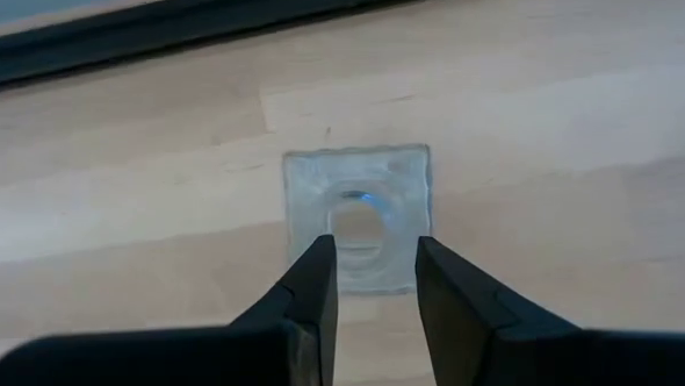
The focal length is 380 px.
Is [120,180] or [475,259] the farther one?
[120,180]

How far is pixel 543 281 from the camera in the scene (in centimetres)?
19.4

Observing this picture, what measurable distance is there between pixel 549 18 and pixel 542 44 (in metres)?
0.014

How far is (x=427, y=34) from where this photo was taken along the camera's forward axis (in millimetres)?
195

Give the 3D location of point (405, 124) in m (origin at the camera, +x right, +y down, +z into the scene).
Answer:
(0.034, -0.036, 0.199)

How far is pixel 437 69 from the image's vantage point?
0.642 ft

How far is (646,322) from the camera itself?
18.9cm

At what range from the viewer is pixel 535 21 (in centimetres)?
18.9

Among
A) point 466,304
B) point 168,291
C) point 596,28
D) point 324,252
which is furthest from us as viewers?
point 168,291

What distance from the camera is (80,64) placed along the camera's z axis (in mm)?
211

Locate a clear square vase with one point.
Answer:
(357, 221)

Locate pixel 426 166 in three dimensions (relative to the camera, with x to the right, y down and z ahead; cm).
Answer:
(4.5, -1.4, 19.9)

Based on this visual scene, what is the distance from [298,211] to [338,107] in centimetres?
6.0

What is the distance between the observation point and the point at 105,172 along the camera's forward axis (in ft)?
0.731

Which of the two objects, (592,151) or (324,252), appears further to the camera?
(592,151)

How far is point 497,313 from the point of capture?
62 millimetres

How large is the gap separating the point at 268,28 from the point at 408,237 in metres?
0.136

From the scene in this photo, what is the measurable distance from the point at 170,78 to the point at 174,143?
37 mm
